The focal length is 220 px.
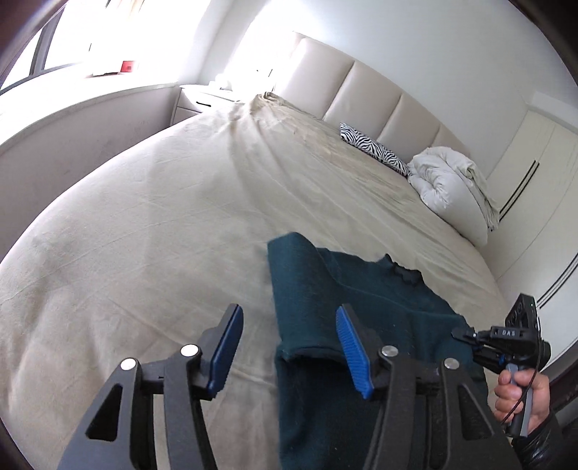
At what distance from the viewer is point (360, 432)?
0.517 feet

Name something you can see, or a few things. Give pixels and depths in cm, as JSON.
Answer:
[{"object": "padded headboard", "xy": [361, 87], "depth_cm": 137.0}, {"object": "white nightstand", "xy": [206, 101], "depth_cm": 128.6}, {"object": "rolled white duvet", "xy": [452, 184], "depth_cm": 95.3}, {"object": "zebra-print pillow", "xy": [376, 148], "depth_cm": 131.7}, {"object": "dark teal knit sweater", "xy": [361, 307], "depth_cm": 27.6}, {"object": "beige bed sheet", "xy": [163, 224], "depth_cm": 24.5}]

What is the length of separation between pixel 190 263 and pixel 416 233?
0.707 meters

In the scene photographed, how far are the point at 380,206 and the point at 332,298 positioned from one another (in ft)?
1.695

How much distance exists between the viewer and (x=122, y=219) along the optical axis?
8.59 inches

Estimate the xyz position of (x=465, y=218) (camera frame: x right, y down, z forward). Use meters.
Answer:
(1.037, -0.187, 0.997)

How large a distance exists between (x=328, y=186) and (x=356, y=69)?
5.024ft

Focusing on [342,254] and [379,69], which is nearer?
[342,254]

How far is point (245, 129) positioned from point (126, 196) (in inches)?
19.65

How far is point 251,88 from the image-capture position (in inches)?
63.42

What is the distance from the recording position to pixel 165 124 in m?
1.354

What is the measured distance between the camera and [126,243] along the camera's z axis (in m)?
0.202

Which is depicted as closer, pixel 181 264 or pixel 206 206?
pixel 181 264

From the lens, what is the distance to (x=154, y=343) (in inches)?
6.10

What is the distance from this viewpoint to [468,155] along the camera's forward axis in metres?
1.452

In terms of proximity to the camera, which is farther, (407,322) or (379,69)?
(379,69)

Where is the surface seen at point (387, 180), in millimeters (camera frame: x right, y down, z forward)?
(507, -355, 1022)

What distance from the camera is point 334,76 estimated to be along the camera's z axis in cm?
140.4
